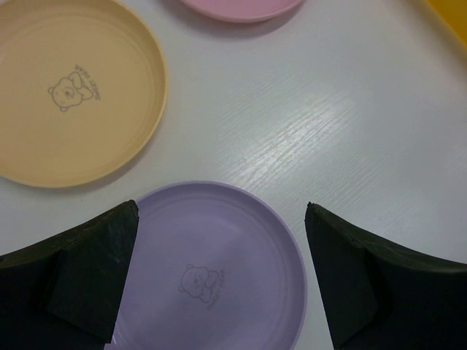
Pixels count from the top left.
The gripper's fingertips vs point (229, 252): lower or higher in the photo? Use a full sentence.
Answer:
The gripper's fingertips are higher in the photo.
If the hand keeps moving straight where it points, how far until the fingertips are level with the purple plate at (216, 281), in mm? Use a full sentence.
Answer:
Moving straight along its axis, the tool tip reaches the level of the purple plate at (216, 281) after 17 millimeters.
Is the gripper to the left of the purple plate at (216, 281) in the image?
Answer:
nope
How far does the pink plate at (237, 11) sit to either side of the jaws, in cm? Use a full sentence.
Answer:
With respect to the gripper tips, the lateral displacement of the pink plate at (237, 11) is 1.0 centimeters to the right.
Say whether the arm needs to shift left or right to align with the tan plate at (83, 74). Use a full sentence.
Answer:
Relative to the gripper, the tan plate at (83, 74) is on the left.
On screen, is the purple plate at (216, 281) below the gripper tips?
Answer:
Yep.
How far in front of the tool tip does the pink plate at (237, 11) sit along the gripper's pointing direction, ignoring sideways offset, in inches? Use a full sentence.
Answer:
For the fingertips to be even with the pink plate at (237, 11), the arm must advance 10.1 inches.
